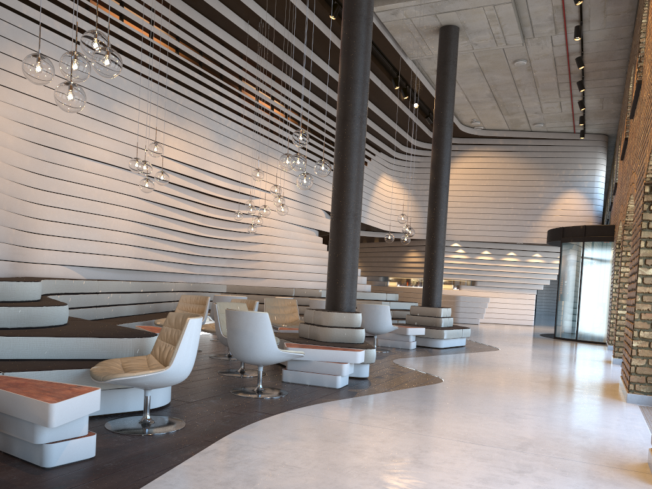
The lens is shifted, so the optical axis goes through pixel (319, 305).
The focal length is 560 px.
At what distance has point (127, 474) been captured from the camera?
2881mm

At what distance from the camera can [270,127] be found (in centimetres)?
1153

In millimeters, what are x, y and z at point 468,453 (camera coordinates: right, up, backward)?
(950, -944, -3569)

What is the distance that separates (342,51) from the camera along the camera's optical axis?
22.0ft

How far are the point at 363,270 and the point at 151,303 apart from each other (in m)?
13.3

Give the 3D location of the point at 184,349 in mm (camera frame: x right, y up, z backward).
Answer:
(-881, -291, -3661)

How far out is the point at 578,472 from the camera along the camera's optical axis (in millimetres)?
3318

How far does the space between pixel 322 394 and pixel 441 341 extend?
5.20 meters

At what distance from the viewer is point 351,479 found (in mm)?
2963

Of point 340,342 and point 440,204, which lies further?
point 440,204

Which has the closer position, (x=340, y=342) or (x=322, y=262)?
(x=340, y=342)

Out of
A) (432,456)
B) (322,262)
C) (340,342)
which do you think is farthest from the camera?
(322,262)

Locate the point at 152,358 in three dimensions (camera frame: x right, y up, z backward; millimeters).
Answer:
(-1213, -389, -4079)

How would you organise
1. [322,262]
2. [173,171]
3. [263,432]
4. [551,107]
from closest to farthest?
[263,432] → [173,171] → [322,262] → [551,107]

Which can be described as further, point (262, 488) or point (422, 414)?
point (422, 414)

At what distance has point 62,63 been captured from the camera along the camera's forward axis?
3132 millimetres

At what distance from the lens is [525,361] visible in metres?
8.80

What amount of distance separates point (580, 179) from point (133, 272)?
1439cm

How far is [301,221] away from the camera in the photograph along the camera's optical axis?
12.9 m

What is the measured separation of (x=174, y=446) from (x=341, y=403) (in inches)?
71.7

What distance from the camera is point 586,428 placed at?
176 inches

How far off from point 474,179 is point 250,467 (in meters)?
16.8

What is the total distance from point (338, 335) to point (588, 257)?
9.25 metres
